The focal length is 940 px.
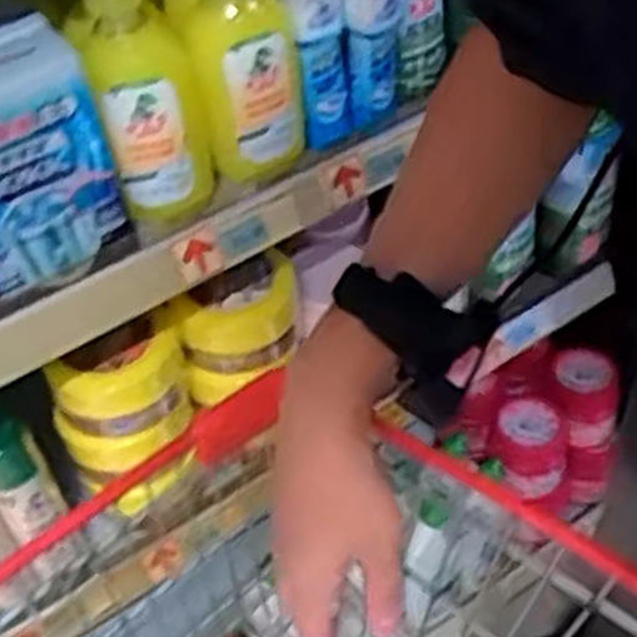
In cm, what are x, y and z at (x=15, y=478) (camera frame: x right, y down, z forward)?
(-23.9, 12.6, 75.6)

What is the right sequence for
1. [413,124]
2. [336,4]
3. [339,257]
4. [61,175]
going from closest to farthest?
1. [61,175]
2. [336,4]
3. [413,124]
4. [339,257]

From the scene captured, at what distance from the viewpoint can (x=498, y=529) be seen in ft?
3.87

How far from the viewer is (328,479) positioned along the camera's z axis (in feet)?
1.58

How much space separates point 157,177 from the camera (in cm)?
65.9

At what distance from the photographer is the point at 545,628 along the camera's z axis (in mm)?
1299

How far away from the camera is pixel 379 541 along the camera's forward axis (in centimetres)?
49.3

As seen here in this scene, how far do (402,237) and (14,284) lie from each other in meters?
0.30

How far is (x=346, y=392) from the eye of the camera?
1.545 ft

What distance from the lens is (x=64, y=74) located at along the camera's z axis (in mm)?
587

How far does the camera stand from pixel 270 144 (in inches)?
27.67

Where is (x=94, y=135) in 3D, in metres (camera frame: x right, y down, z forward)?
(-0.146, -0.119, 0.612)

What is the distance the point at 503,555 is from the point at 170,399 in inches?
23.78

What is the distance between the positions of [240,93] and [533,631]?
91.4 cm

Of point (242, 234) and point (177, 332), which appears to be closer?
point (242, 234)

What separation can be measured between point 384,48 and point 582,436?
678 mm

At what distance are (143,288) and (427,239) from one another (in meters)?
0.30

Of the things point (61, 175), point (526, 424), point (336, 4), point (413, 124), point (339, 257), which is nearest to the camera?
point (61, 175)

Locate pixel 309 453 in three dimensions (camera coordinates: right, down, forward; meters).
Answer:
(-0.004, 0.069, 0.486)

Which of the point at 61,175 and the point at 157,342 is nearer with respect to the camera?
the point at 61,175

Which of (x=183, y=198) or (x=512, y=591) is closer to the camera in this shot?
(x=183, y=198)

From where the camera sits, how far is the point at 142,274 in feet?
2.31
